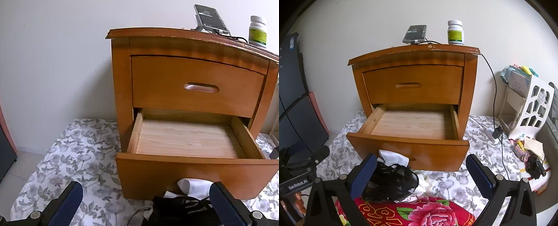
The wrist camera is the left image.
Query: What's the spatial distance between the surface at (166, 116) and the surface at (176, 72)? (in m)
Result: About 0.219 meters, straight-line.
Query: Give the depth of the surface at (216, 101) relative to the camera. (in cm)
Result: Somewhere near 39.1 centimeters.
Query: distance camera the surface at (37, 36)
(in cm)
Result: Roughly 72.1 centimeters from the viewpoint.
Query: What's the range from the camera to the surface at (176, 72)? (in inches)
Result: I'd say 14.7 inches.
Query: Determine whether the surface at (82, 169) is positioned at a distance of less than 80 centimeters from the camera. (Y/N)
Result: Y
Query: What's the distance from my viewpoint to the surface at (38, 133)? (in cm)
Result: Roughly 111.4 centimeters from the viewpoint.
